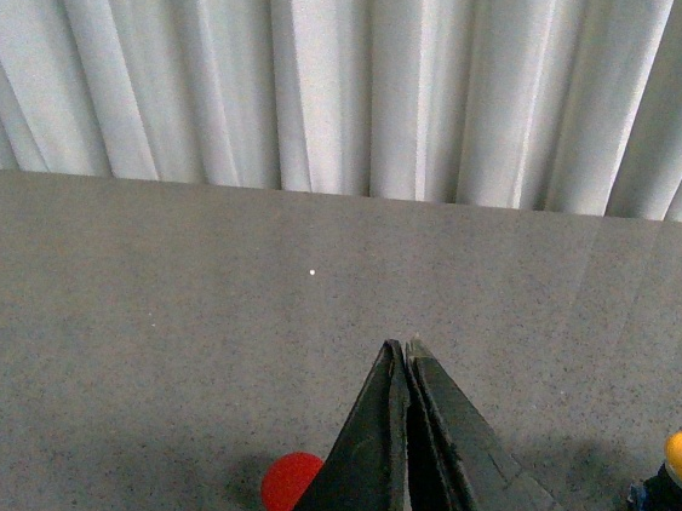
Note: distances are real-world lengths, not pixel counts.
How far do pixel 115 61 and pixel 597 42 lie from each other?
23.92 inches

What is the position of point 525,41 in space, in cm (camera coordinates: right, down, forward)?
(21.6, -25.0, 55.4)

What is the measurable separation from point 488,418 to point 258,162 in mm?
499

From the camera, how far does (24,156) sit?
29.99 inches

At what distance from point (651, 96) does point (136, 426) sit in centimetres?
66.6

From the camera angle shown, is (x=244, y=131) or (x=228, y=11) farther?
(x=244, y=131)

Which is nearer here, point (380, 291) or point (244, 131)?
point (380, 291)

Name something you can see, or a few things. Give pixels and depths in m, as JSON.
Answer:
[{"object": "red domed button", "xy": [290, 482], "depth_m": 0.251}]

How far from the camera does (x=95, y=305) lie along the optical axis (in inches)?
19.92

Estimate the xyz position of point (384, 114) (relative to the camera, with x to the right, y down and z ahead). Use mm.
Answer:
(58, -187, 638)

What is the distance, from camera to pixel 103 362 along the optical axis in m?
0.436

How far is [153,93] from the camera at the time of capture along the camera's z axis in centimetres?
68.4

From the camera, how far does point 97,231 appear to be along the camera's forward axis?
2.091 ft

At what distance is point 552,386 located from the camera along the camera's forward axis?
400mm

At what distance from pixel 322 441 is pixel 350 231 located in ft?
1.070

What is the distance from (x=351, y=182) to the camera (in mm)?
724

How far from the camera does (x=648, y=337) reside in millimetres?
453

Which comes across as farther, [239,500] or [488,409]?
[488,409]
